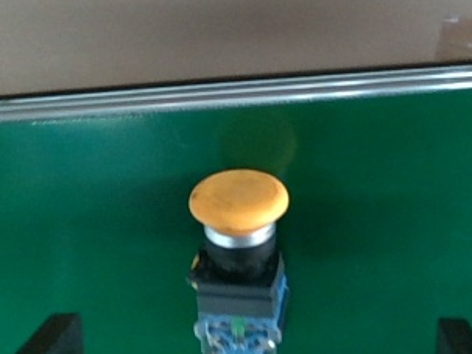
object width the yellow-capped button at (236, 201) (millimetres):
36
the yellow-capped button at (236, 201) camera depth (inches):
9
